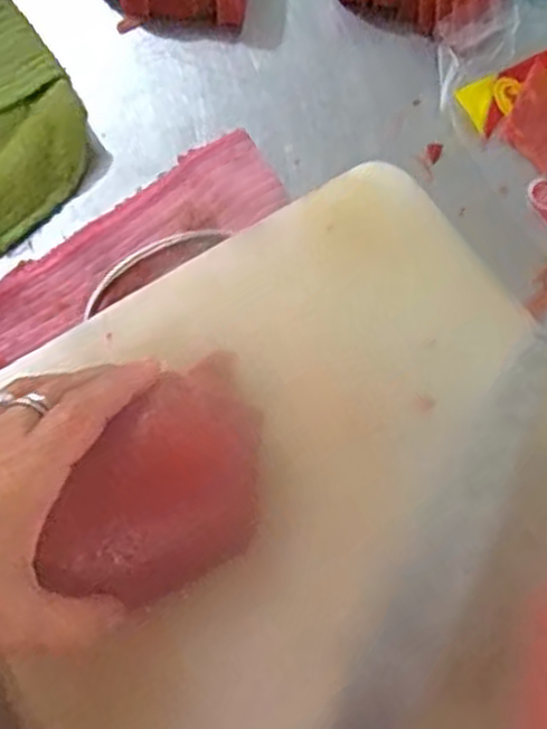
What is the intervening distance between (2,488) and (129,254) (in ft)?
0.584

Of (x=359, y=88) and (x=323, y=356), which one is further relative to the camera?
(x=359, y=88)

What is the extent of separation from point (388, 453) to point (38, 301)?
0.199 m

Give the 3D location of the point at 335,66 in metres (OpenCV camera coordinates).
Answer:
(0.040, -0.188, 0.519)

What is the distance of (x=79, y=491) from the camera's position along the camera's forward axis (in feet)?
1.096

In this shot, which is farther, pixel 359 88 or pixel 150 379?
pixel 359 88

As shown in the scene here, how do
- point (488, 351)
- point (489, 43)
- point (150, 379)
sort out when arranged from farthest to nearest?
1. point (489, 43)
2. point (488, 351)
3. point (150, 379)

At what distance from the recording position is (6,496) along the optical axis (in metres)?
0.306

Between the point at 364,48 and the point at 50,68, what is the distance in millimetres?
191

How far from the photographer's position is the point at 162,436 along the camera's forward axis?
35.3 cm

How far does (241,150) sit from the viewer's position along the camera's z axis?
0.475 m

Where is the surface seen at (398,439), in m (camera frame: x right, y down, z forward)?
(0.060, 0.036, 0.383)

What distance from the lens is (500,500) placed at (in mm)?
341

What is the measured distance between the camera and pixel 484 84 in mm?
498

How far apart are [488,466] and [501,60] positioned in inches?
10.99

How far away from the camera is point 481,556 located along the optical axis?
0.330 meters

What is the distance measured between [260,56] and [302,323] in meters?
0.199

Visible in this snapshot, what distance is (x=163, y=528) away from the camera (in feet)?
1.138

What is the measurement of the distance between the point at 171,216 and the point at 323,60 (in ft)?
0.501

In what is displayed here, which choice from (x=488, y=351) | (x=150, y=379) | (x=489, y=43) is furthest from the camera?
(x=489, y=43)

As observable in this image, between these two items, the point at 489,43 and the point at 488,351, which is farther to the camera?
the point at 489,43

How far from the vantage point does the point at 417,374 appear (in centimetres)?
40.2

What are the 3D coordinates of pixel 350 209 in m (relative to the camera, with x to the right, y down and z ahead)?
(0.043, -0.084, 0.445)
